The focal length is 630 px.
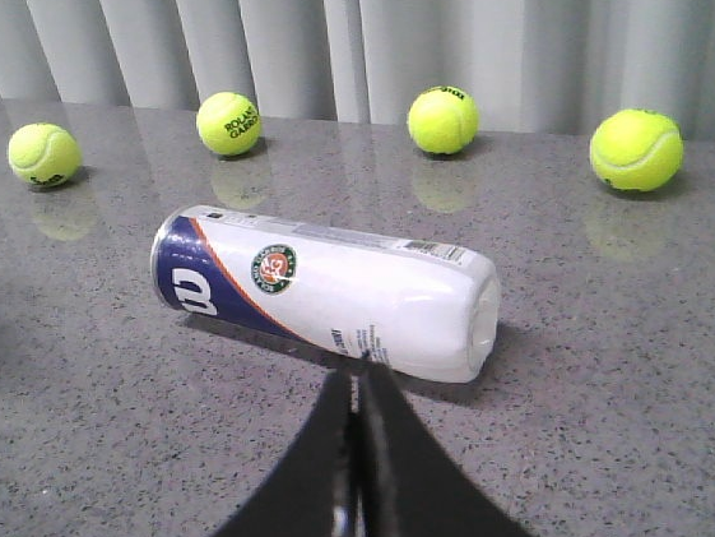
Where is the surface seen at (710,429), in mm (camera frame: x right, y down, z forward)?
(171, 77, 313)

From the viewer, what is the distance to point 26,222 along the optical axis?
0.587 metres

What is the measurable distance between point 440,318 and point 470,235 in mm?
195

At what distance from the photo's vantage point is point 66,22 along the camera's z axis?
2.986 feet

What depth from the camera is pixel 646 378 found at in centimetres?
34.6

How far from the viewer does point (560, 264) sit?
44.5 cm

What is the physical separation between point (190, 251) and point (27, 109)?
0.711 metres

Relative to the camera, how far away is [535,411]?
13.11 inches

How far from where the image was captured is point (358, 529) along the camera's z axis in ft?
0.296

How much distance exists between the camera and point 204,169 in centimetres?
66.0

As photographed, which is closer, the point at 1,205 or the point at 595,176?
the point at 595,176

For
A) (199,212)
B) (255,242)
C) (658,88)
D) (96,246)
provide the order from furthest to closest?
(658,88) > (96,246) > (199,212) > (255,242)

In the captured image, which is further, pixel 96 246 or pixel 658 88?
pixel 658 88

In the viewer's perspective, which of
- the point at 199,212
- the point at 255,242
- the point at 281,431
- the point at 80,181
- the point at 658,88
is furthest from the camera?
the point at 80,181

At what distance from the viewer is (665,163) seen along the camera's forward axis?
48.9 cm

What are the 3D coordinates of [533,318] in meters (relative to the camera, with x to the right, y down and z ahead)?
(0.110, 0.031, 0.397)

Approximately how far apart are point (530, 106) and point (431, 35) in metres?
0.132

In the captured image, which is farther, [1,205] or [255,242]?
[1,205]

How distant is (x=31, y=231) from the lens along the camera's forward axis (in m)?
0.571

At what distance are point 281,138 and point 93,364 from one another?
0.388 metres

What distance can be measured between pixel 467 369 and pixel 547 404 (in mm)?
51

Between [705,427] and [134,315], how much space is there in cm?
35.4

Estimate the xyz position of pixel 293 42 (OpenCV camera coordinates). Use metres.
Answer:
(-0.076, -0.270, 0.741)
